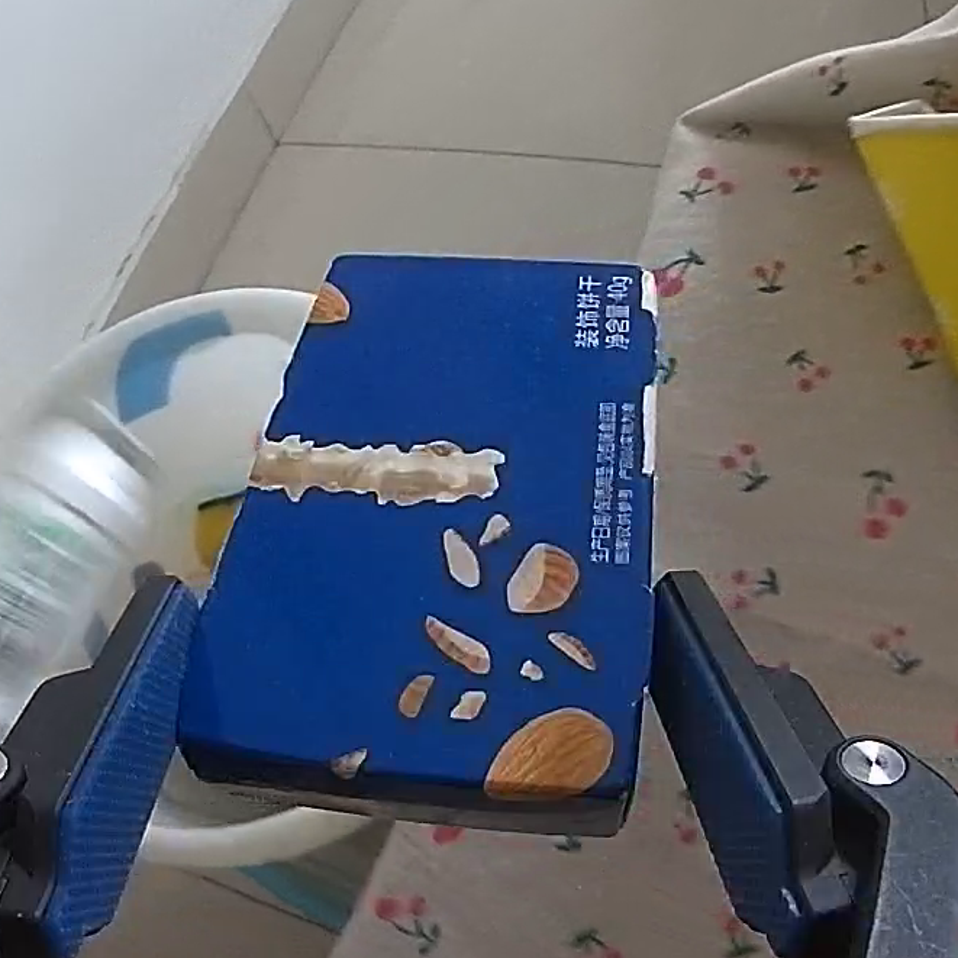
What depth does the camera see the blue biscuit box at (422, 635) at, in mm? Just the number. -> 106
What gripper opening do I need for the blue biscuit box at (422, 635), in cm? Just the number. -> 5.6
